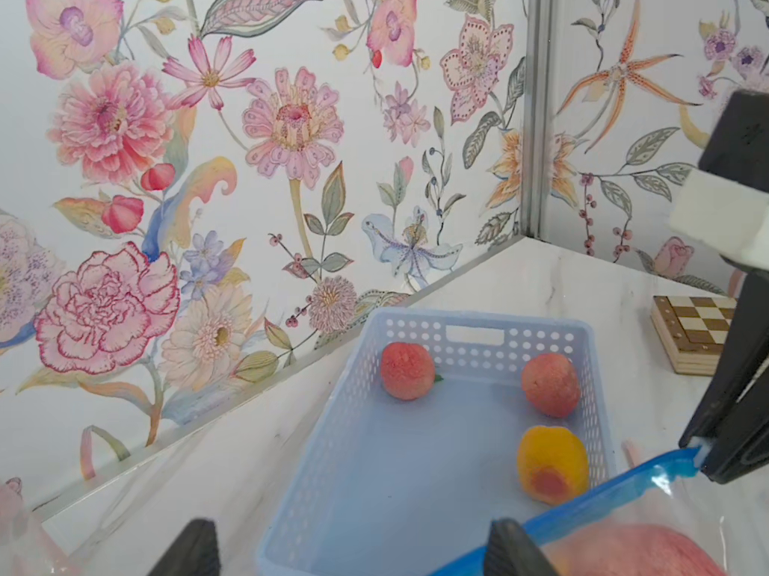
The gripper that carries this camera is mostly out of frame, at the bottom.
**Question:** How far forward is the blue basket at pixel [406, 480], measured from the fingertips along where the gripper points, in inches? Roughly is fine. Number only.
**Answer:** 12

**Question:** how far left-right is the blue basket relative to the hand
In inches, please. Roughly is fine.
**Answer:** right 2

